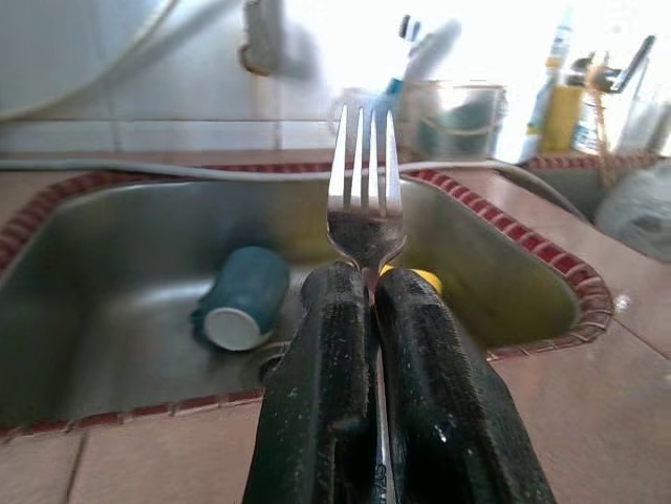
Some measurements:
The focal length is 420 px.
- physical length of the mug @ (236, 315): 11.1 centimeters
- the mug @ (236, 315) grasp width: 7.5 centimeters
- the mug @ (236, 315) z distance from camera: 39.8 centimeters
- the fork @ (364, 226) depth from viewpoint: 13.2 centimeters
